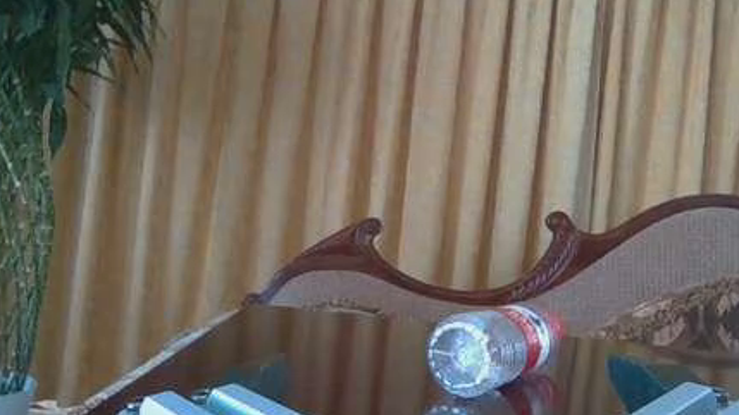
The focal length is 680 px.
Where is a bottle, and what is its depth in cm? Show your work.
Pixel: (478, 348)
Edge pixels: (481, 312), (509, 381)
Apparent size = sqrt((509 - 481)**2 + (381 - 312)**2) = 74 px
True size ~ 5.8 cm
Depth = focal length * true size / apparent size = 680 * 5.8 / 74 = 53.3 cm
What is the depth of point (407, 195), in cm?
253.3
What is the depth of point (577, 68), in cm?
250.6
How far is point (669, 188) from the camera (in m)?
2.563
